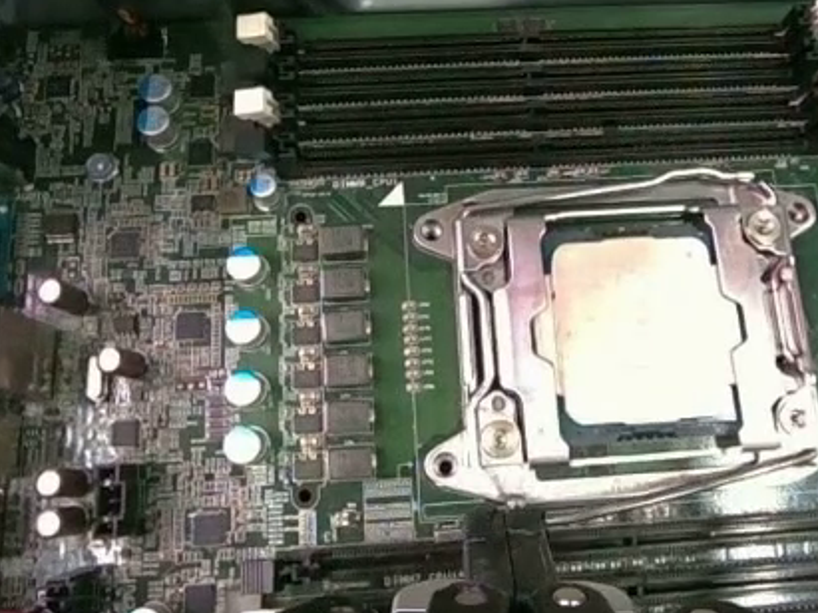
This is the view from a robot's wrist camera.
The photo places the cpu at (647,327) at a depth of 0.186 m.
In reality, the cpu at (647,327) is 0.050 m wide.
